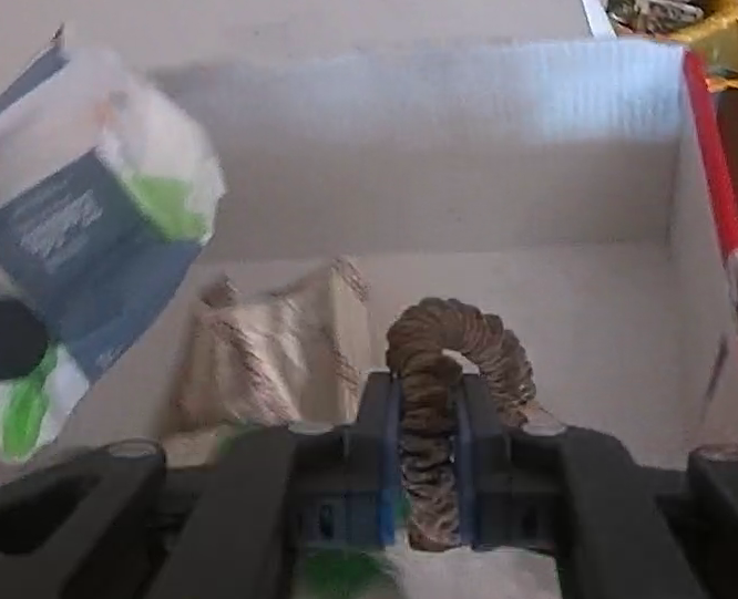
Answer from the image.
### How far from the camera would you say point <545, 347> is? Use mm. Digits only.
318

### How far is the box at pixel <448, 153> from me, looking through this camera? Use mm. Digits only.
310

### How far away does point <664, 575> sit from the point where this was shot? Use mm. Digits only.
67

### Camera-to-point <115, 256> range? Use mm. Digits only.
189

